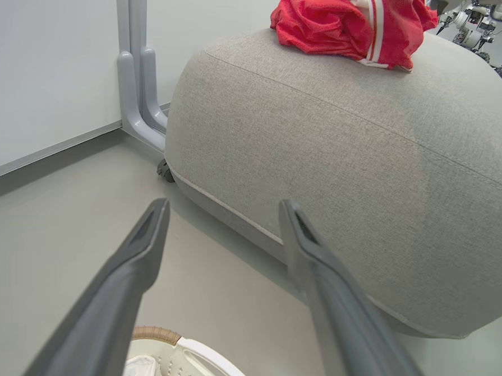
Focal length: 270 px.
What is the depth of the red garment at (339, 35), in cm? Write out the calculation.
Physical size: about 18.7 cm
Opposite edges: (277, 35), (423, 35)
Size in the image = 423 - 277 = 146 px
Distance = focal length * physical size / size in the image = 270 * 18.7 / 146 = 34.6 cm
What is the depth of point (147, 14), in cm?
59.4
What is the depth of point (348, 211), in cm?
35.0
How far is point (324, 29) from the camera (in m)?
0.350
